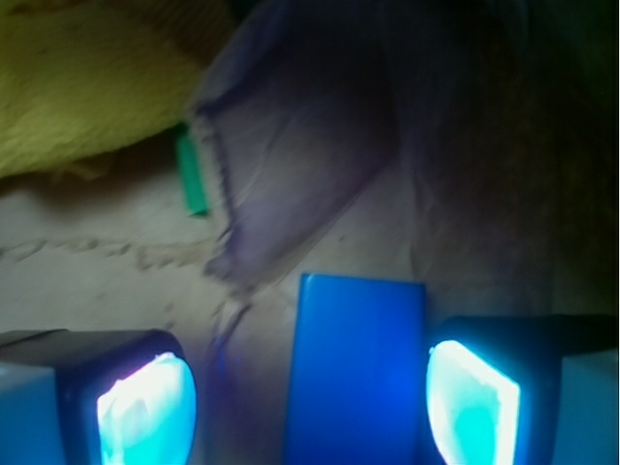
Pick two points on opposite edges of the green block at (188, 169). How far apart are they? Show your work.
Real span ≈ 2.5 cm
Opposite edges: (179, 125), (199, 215)
Apparent span = √((199 − 179)² + (215 − 125)²) = 92 px
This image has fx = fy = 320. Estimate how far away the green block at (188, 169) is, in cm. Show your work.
Depth = focal length × real span / apparent span = 320 × 2.5 / 92 = 8.7 cm
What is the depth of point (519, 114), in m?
0.09
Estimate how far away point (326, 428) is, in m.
0.07
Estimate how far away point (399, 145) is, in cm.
9.4
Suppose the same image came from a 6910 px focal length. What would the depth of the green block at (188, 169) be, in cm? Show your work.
Depth = focal length × real span / apparent span = 6910 × 2.5 / 92 = 187.8 cm
